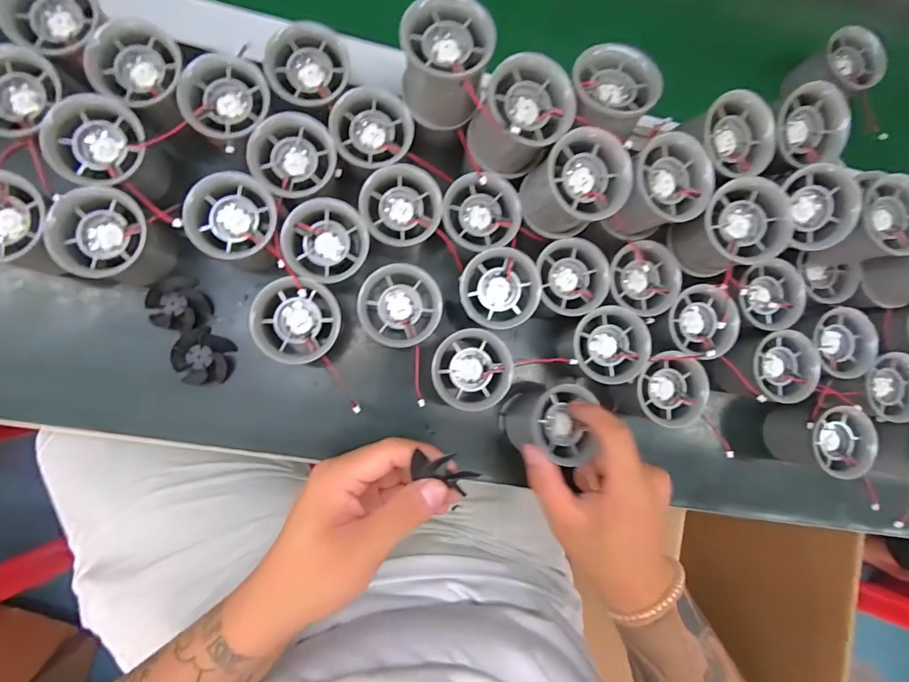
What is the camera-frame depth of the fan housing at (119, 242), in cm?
29.9
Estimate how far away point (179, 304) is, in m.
0.315
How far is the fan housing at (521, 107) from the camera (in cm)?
29.0
